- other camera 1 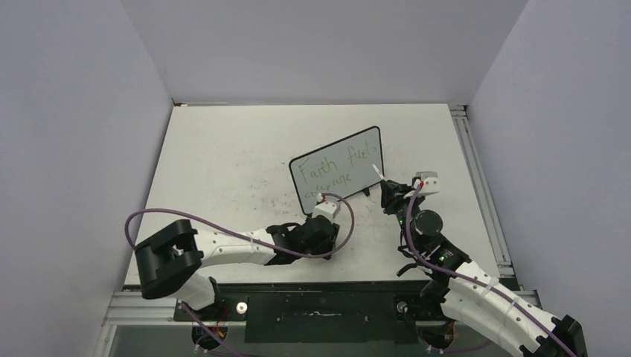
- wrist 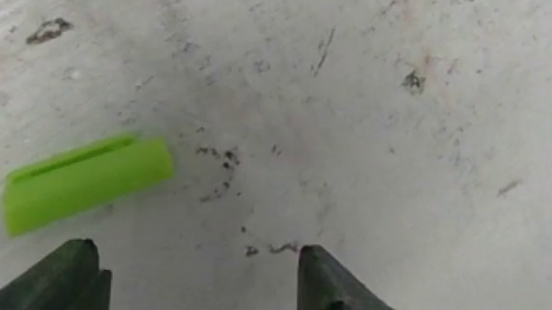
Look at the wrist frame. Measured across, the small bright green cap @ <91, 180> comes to 0.6 inches.
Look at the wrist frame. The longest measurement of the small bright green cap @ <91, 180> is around 1.7 inches.
